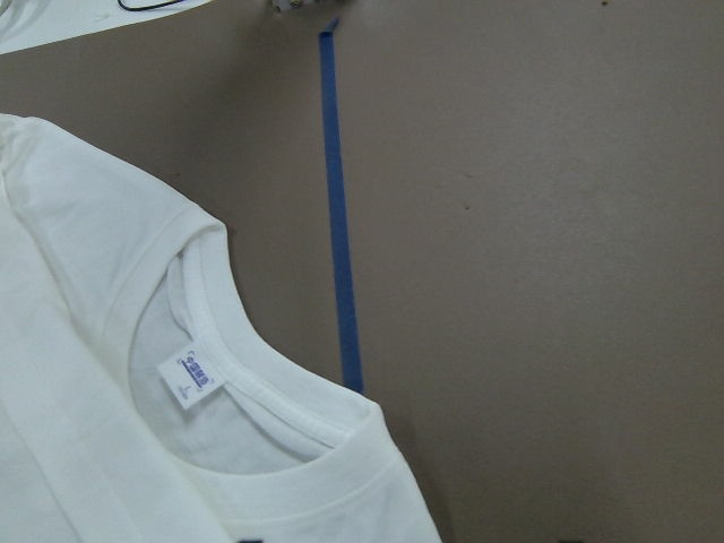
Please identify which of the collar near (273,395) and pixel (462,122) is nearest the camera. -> collar near (273,395)
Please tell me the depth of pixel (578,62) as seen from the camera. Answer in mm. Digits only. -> 324
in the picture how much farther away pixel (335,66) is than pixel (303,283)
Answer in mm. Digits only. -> 67
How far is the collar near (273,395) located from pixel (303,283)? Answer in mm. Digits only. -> 63
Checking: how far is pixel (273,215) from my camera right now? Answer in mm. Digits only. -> 314
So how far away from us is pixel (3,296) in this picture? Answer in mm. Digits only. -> 321
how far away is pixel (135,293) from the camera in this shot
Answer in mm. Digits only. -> 306
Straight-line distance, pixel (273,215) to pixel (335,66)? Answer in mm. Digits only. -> 121
